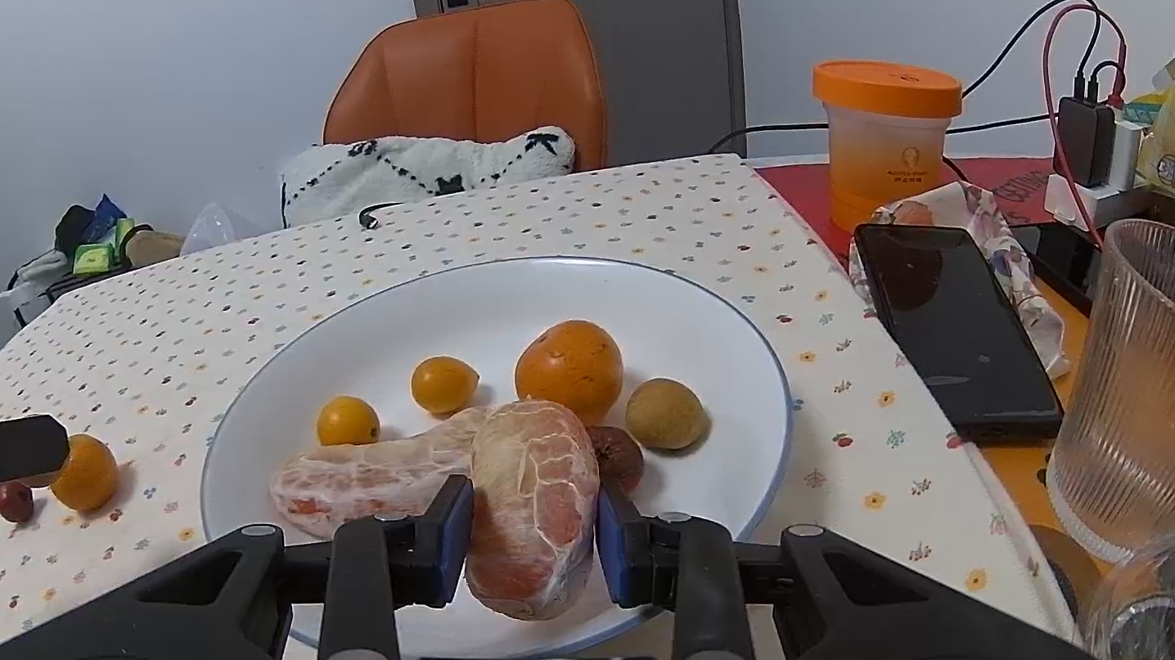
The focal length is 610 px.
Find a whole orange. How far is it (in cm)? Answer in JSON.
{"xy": [572, 365], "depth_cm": 21.7}
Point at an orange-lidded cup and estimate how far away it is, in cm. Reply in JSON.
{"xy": [890, 114], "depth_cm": 29.7}
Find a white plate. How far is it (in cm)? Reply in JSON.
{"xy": [481, 314], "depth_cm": 28.5}
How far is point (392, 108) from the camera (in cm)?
92.4
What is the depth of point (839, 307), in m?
0.27
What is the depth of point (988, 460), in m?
0.19
